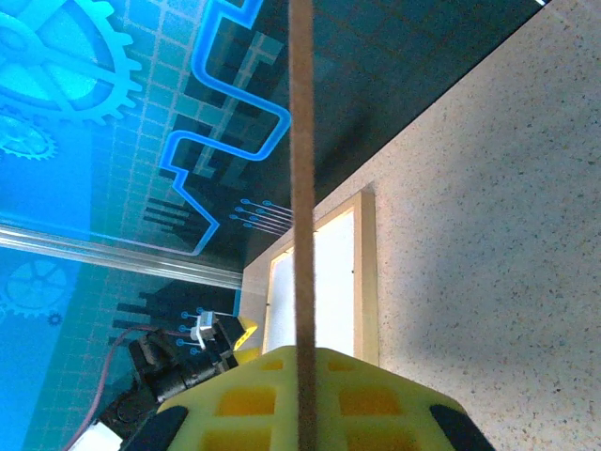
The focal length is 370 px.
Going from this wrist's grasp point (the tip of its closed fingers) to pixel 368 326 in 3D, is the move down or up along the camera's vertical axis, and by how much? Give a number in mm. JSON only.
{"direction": "down", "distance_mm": 88}

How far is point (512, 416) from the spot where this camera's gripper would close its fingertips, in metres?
0.284

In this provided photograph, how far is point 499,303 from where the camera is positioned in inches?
12.82

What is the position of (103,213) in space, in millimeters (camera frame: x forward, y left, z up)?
(803, 436, 34)

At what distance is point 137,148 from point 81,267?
0.497 m

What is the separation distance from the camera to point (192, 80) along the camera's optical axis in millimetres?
471

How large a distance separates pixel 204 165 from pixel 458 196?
0.417m

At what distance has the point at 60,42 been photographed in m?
0.432

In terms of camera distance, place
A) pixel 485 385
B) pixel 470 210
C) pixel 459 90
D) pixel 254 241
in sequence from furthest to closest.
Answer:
pixel 254 241 > pixel 459 90 > pixel 470 210 > pixel 485 385

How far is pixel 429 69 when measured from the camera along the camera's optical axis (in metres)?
0.433

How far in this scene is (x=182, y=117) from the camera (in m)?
0.533

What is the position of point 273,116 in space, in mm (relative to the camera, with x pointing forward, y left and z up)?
(518, 40, 160)

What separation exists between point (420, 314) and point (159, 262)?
0.791 metres

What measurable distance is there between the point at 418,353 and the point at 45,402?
2.725 ft

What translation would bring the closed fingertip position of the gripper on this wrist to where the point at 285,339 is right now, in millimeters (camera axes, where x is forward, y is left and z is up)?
(589, 31, -170)

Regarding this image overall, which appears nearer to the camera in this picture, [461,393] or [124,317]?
[461,393]

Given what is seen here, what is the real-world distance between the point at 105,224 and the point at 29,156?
24.4 centimetres

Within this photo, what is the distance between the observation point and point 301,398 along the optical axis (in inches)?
2.40

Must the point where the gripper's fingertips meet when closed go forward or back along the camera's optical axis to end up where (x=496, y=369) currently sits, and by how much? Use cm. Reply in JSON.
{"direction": "forward", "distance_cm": 22.0}

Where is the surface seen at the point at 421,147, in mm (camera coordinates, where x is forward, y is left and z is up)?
(476, -155, 105)

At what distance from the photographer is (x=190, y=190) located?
2.310 ft

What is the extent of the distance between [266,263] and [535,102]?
2.194ft

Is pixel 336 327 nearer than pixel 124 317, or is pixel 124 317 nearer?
pixel 336 327

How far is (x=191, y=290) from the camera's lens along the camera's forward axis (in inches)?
40.94

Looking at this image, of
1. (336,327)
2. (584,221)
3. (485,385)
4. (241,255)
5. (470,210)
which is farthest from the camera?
(241,255)

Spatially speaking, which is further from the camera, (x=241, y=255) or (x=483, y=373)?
(x=241, y=255)

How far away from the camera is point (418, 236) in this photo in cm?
44.1
